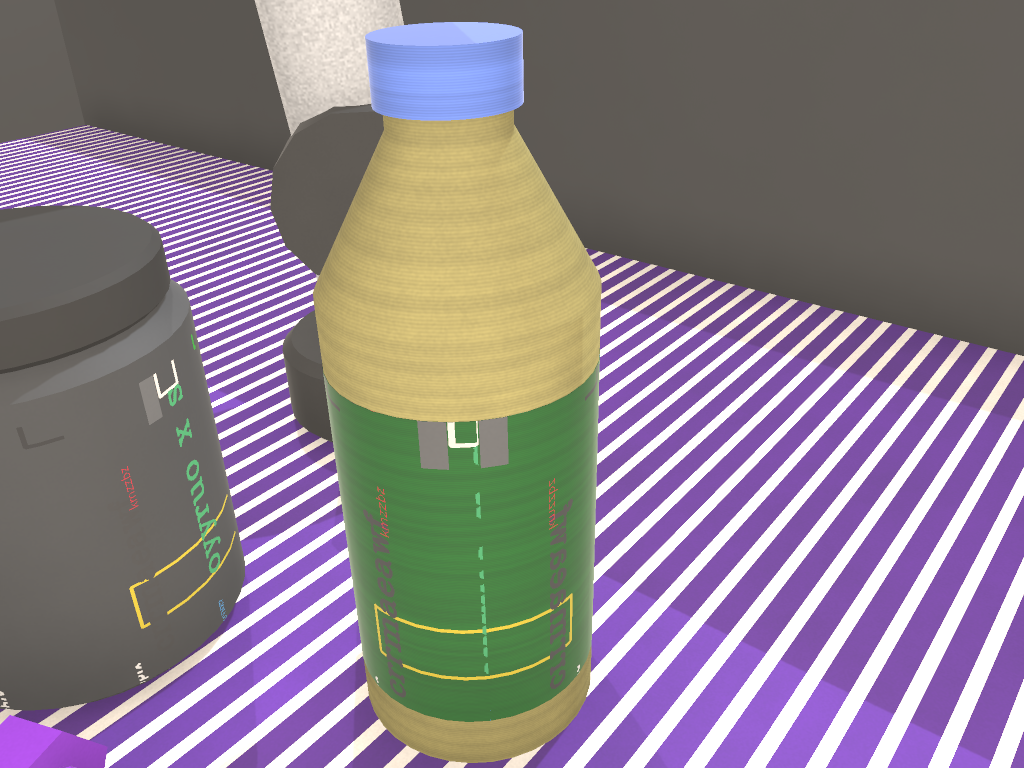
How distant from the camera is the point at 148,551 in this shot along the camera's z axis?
233mm

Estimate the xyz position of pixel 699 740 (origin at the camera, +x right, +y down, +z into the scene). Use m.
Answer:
(0.048, 0.091, 0.232)

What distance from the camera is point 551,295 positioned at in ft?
0.583

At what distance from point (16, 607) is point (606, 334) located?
0.285 metres

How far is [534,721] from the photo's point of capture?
8.90 inches

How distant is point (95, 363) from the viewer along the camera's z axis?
0.209m

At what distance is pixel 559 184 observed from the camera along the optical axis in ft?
1.775

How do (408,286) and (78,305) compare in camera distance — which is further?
(78,305)

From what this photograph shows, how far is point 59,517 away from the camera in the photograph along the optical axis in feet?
0.702

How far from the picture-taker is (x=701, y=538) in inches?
11.92

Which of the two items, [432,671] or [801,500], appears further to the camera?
[801,500]

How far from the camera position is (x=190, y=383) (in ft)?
0.781

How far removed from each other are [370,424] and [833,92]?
32.8 centimetres

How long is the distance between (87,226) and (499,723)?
16.6cm

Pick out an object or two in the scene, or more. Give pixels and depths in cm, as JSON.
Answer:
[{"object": "bottle", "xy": [463, 405], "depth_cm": 17.7}]

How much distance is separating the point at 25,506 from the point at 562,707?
0.453 ft

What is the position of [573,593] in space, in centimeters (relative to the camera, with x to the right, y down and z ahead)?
(1.5, 5.0, 21.7)

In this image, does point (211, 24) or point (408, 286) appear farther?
point (211, 24)
